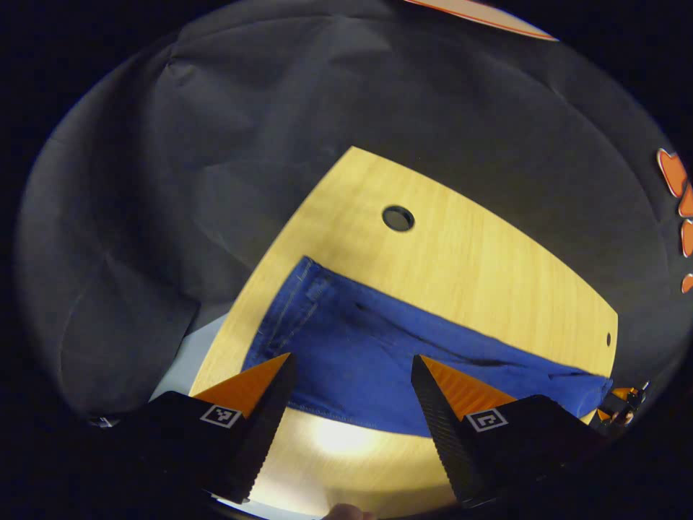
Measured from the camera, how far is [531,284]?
1.322ft

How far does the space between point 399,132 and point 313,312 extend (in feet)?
1.331

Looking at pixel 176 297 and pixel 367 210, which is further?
pixel 176 297

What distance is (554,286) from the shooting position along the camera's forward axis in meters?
0.420

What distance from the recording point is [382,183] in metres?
0.447

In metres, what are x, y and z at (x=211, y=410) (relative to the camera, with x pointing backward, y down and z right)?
(-0.061, 0.068, -0.055)

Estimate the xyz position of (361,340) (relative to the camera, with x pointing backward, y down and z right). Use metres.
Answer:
(-0.287, 0.121, 0.019)

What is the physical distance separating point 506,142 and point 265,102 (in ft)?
1.580

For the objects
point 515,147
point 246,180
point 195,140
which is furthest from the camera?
point 246,180

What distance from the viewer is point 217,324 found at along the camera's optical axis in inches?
37.28

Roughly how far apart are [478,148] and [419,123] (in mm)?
126

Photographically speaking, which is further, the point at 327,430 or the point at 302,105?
the point at 302,105

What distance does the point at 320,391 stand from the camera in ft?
0.803

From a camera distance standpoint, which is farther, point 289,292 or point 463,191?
point 463,191

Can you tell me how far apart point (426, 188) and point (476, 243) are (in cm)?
17.3

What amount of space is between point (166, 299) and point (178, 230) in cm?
28.9

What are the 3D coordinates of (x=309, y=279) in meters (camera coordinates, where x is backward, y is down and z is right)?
(-0.316, 0.030, -0.052)

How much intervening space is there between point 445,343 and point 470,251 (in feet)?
0.707

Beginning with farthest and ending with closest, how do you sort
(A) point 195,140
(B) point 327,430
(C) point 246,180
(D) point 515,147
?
1. (C) point 246,180
2. (A) point 195,140
3. (D) point 515,147
4. (B) point 327,430

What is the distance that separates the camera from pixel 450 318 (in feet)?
1.081

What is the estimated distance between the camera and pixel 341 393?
247mm

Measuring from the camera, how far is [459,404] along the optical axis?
0.076 m

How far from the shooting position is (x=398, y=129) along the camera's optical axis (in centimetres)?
38.1
